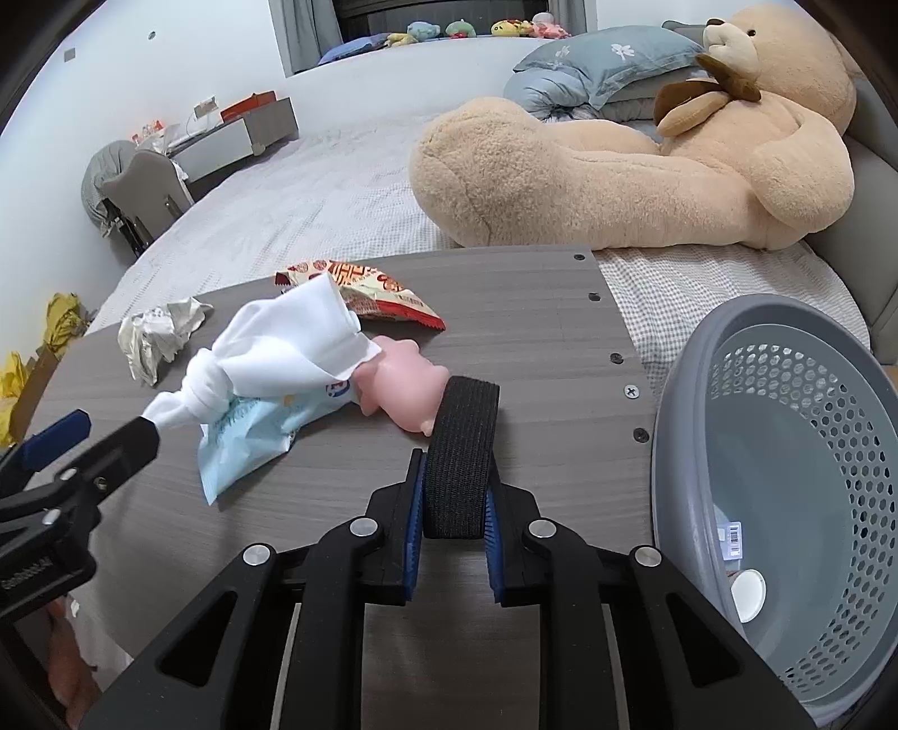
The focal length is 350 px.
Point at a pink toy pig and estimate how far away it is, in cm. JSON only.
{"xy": [400, 381], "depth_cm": 13.7}
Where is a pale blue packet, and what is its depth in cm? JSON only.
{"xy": [257, 429], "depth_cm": 14.2}
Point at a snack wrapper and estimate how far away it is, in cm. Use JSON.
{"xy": [369, 292], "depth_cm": 18.4}
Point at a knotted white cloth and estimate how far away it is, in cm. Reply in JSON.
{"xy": [301, 341], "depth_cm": 12.9}
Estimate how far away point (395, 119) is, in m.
1.20
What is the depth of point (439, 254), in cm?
24.1
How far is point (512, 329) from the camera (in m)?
0.19
